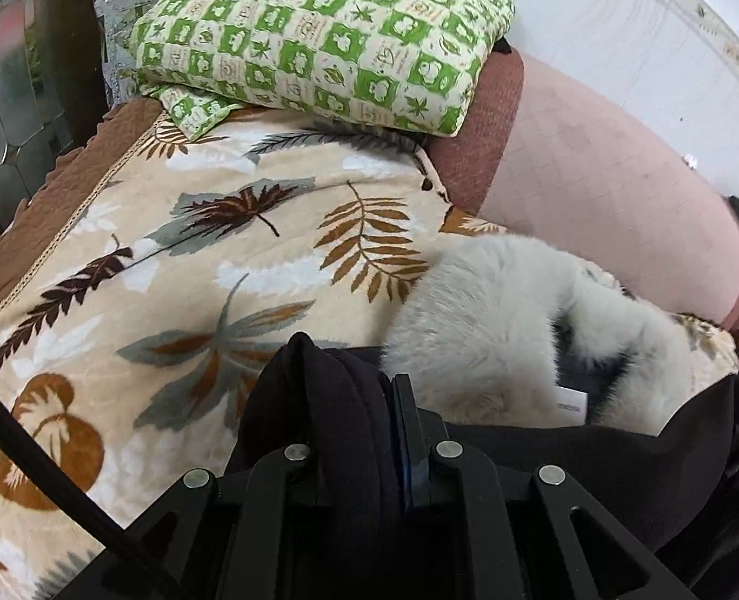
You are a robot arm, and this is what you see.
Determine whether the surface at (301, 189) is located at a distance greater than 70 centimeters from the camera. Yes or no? no
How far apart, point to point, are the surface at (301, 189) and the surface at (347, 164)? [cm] approximately 7.6 centimeters
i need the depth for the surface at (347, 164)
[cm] approximately 37.6 centimeters
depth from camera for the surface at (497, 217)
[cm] approximately 44.2 centimeters
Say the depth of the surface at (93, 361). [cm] approximately 19.3 centimeters
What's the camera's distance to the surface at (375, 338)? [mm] approximately 280 millimeters
